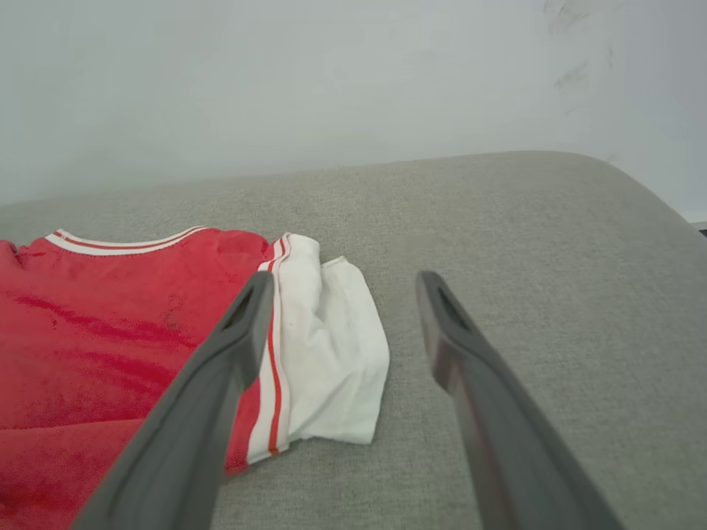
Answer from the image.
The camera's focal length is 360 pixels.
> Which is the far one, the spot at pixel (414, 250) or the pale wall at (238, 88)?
pale wall at (238, 88)
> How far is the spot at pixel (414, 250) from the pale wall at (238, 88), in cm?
38.1
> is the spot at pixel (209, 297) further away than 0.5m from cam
No
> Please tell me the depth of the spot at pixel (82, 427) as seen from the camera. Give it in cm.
16.6
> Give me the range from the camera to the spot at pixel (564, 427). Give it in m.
0.183
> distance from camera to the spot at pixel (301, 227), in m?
0.310
